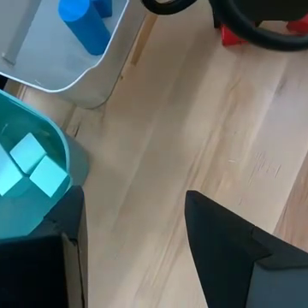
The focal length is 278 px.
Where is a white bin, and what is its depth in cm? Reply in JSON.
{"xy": [29, 59], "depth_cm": 30.7}
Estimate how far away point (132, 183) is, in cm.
26.9
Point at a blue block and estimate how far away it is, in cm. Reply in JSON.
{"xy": [86, 21], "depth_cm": 23.9}
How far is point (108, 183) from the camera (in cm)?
27.5
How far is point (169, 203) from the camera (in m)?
0.26
